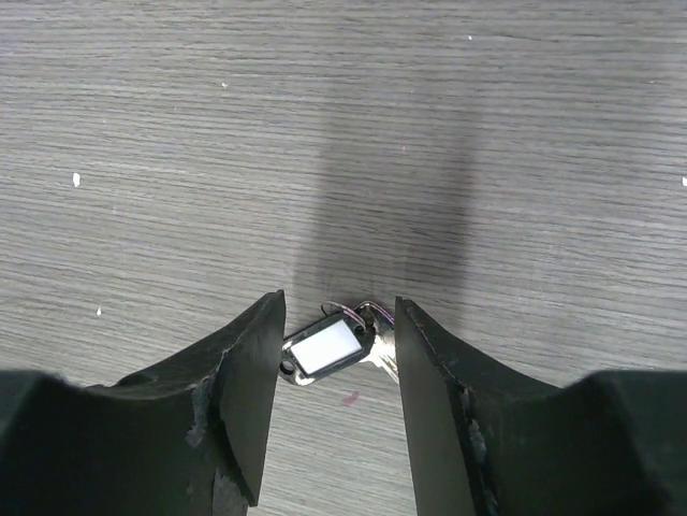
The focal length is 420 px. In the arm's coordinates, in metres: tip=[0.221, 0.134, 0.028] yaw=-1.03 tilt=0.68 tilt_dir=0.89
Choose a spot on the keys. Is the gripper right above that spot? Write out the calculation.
Keys: at (327, 347)
Where the gripper would land: (349, 293)
Gap right in the picture ≈ -0.009 m
Gap up in the picture ≈ -0.023 m
Picture right, in the arm's axes = (cos(yaw), sin(yaw)) = (cos(-1.03), sin(-1.03)) = (0.515, -0.857)
Picture up, in the arm's axes = (-sin(yaw), cos(yaw)) = (0.857, 0.515)
Move = gap right * picture right + gap up * picture up = -0.009 * (0.515, -0.857) + (-0.023) * (0.857, 0.515) = (-0.024, -0.004) m
New position = tip + move = (0.221, 0.134) + (-0.024, -0.004) = (0.197, 0.130) m
Distance to move = sqrt((-0.024)^2 + (-0.004)^2) = 0.024 m
Lined up (within 0.02 m)? 0.024 >= 0.02, so no
